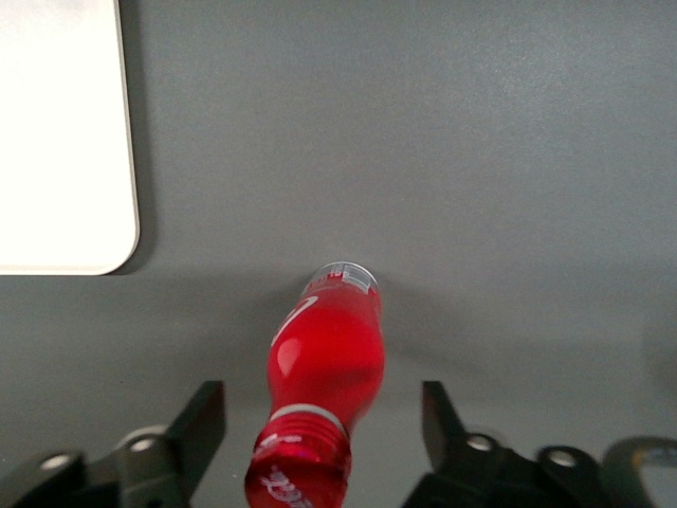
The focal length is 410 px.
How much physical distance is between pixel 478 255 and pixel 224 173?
0.592 ft

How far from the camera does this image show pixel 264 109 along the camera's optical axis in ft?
0.871

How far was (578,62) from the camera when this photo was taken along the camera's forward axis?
254mm

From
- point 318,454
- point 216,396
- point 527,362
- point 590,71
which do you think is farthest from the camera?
point 527,362

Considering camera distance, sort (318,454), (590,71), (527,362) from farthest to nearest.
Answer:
(527,362), (590,71), (318,454)

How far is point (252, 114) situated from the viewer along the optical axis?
26.6 centimetres

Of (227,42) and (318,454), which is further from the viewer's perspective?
(227,42)

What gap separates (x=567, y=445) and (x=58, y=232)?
0.397 meters

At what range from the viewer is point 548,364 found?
28.9cm

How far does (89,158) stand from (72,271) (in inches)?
3.17

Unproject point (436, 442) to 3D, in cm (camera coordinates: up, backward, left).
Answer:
(-5.4, -11.7, -2.7)

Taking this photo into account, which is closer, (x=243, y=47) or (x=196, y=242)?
(x=243, y=47)

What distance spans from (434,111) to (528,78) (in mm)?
62

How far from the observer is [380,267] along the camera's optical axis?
0.281 metres

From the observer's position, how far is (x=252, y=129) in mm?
268

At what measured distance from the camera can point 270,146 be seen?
26.9cm

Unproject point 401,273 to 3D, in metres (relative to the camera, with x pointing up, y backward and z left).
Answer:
(-0.013, -0.281, -0.040)

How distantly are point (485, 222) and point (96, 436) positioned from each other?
1.081 feet

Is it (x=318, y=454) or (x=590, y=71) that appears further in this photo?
(x=590, y=71)

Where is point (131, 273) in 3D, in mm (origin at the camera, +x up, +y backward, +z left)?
(-14, -288, 150)

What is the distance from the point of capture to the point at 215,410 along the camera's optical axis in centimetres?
13.6

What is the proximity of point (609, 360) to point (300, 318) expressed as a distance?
0.241 metres

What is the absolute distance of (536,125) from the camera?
0.261 m
